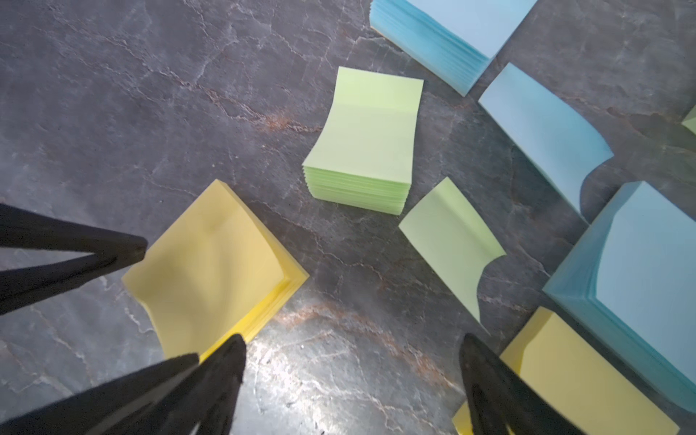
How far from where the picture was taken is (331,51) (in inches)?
6.33

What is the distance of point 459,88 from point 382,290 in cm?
12.4

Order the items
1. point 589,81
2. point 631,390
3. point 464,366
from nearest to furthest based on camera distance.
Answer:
point 464,366
point 631,390
point 589,81

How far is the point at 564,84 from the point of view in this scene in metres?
0.151

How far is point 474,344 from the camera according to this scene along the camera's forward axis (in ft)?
0.283

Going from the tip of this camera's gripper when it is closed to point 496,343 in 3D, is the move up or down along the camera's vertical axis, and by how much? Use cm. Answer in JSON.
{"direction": "down", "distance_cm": 1.8}

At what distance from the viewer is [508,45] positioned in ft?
0.511

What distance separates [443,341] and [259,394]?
4.28 inches

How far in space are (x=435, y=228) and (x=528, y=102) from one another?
0.090 m

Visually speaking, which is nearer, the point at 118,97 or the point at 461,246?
the point at 461,246

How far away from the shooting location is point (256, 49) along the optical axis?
163mm

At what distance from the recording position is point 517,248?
14.2 cm

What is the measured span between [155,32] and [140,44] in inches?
0.50

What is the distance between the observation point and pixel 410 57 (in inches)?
6.22

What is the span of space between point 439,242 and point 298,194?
0.291 feet

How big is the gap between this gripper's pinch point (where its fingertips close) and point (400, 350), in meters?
0.056

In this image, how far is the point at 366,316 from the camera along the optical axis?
0.141 meters

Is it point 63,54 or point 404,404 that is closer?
point 404,404

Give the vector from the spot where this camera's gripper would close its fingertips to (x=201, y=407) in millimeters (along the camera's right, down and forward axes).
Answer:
(-43, 2, -25)

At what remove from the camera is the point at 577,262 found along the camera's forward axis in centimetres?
13.0

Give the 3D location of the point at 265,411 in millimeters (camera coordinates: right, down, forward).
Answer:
(-48, 106, 138)

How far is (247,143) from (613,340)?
0.225 m

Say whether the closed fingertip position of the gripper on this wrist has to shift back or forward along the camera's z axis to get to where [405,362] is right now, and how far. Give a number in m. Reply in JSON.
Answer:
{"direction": "forward", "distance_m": 0.042}

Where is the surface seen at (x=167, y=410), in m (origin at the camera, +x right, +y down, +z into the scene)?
(-0.045, 0.046, 0.061)

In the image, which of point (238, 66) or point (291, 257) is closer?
point (291, 257)

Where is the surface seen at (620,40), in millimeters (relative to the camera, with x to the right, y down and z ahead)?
(170, -100, 153)

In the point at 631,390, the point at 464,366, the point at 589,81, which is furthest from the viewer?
the point at 589,81
